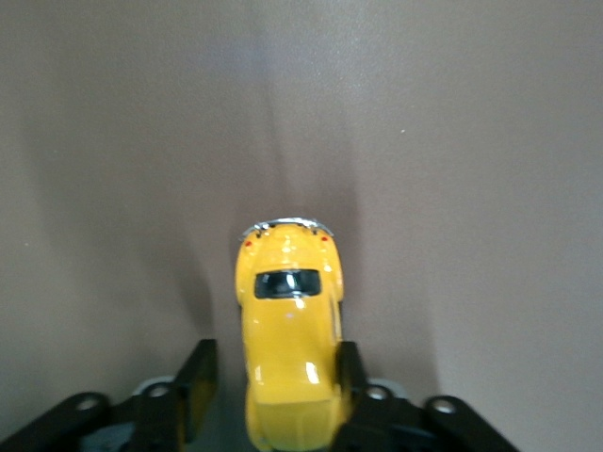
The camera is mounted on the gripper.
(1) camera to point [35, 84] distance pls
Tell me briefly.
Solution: 15.6 centimeters, roughly.
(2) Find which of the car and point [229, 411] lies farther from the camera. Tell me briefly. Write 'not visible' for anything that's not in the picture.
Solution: Looks like point [229, 411].
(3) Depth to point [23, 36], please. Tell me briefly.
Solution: 15.3 centimeters or so.
